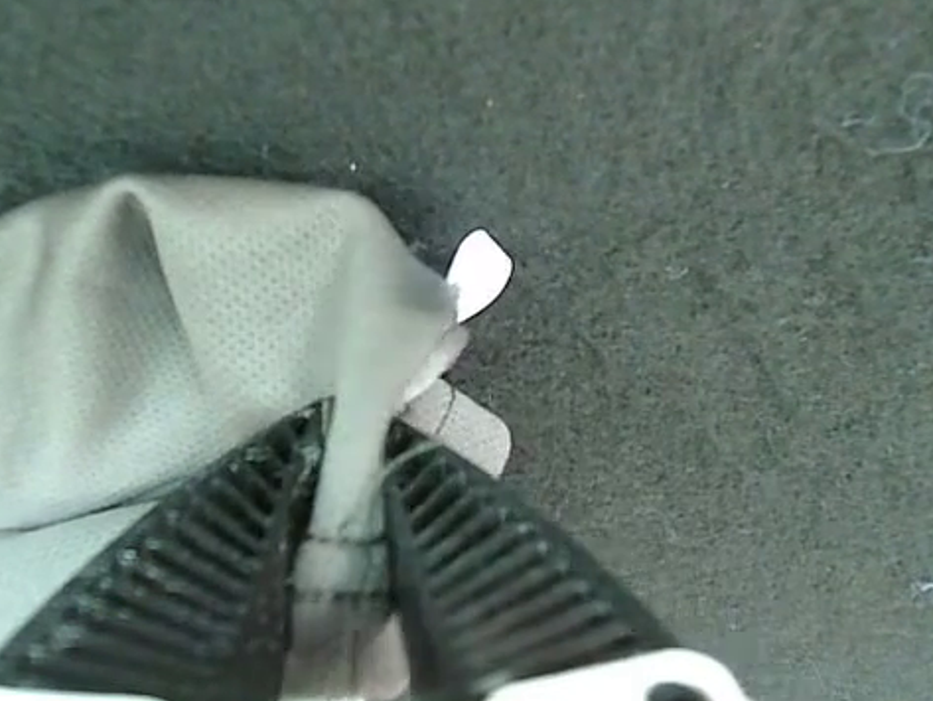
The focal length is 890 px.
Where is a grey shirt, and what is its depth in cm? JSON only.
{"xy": [109, 358], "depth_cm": 14.9}
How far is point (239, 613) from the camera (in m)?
0.102
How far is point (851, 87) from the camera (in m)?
0.146
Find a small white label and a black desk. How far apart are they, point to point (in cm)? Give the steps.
Small white label: pixel (478, 273), depth ~ 15.2 cm
Black desk: pixel (738, 137), depth ~ 14.8 cm
Offset in the image plane ~ 4.8 cm
Depth offset = 15.2 - 14.8 = 0.4 cm
Distance = sqrt(offset in the image plane**2 + depth offset**2) = sqrt(4.8**2 + 0.4**2) = 4.8 cm
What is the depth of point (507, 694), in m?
0.088
